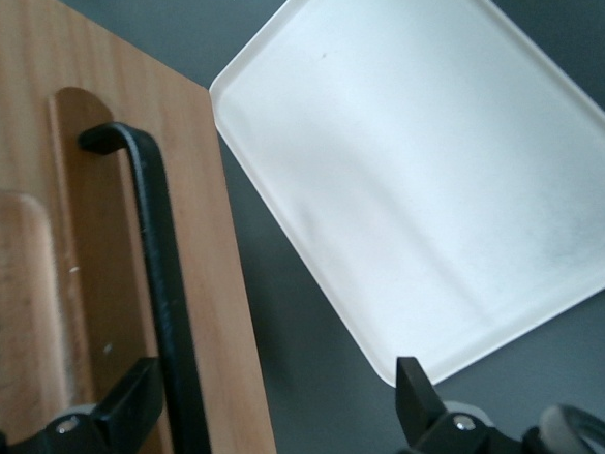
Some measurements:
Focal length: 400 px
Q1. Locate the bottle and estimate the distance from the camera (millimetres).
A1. I don't see any bottle in this image.

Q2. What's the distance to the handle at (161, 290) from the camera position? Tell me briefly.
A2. The distance from the camera to the handle at (161, 290) is 144 millimetres.

